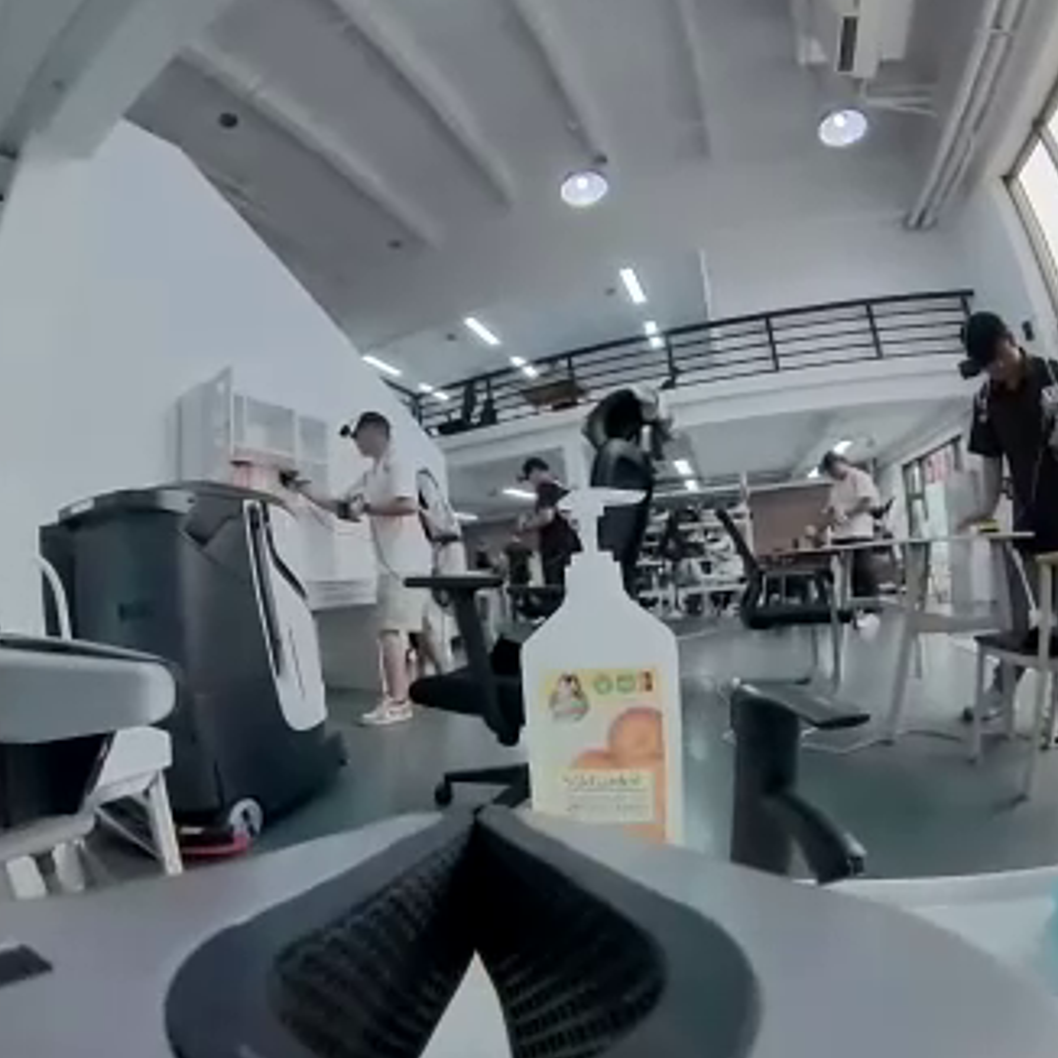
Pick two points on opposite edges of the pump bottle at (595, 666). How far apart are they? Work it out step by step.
Physical size ≈ 9.3 cm
Opposite edges: (524, 669), (676, 663)
Size in pixels = sqrt((676 - 524)^2 + (669 - 663)^2) = 152 px
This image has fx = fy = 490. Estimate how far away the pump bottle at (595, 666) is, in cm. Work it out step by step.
Depth = focal length * physical size / size in pixels = 490 * 9.3 / 152 = 30.0 cm
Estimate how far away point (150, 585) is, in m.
1.192
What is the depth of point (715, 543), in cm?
557.7
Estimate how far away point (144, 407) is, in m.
2.252
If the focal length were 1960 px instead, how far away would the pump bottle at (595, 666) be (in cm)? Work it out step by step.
Depth = focal length * physical size / size in pixels = 1960 * 9.3 / 152 = 119.9 cm
